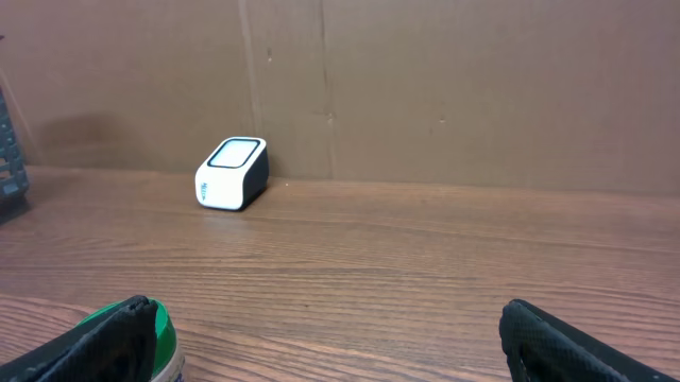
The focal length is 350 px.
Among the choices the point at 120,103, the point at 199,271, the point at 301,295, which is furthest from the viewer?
the point at 120,103

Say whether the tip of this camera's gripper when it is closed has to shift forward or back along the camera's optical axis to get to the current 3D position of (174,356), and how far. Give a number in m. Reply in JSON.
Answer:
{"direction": "forward", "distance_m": 0.138}

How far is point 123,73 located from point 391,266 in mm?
650

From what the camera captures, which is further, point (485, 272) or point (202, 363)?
point (485, 272)

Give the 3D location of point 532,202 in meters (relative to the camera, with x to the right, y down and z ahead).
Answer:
(0.308, 0.020, 0.538)

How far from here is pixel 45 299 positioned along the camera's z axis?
15.21 inches

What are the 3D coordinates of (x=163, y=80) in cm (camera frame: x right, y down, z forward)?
(-33.9, -21.4, 66.8)

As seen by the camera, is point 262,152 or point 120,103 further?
point 120,103

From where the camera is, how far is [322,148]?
64.5cm

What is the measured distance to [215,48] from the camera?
2.019 feet

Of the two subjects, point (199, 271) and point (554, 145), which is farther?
point (554, 145)

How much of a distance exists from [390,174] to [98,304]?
47.0cm

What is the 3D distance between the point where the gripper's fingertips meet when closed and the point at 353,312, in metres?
0.269

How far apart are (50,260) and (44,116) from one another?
506 millimetres

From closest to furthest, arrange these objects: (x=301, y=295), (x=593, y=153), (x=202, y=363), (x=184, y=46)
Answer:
(x=202, y=363)
(x=301, y=295)
(x=593, y=153)
(x=184, y=46)

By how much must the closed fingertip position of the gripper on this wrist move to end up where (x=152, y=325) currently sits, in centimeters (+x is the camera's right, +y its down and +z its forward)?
(-5.0, 0.2, -0.1)

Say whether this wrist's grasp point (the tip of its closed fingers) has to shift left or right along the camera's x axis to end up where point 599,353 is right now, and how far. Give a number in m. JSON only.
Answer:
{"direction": "right", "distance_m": 0.050}

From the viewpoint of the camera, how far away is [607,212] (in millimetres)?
497

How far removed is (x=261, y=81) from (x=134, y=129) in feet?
1.078

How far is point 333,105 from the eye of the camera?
606mm

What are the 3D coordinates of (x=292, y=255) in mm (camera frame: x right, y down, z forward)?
(-56, 84, 442)

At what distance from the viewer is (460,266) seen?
405 mm

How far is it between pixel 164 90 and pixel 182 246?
1.199 feet

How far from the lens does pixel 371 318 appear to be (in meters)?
0.338

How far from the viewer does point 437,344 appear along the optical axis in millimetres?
307

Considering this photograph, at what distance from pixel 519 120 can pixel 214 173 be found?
1.617ft

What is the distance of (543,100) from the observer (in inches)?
20.65
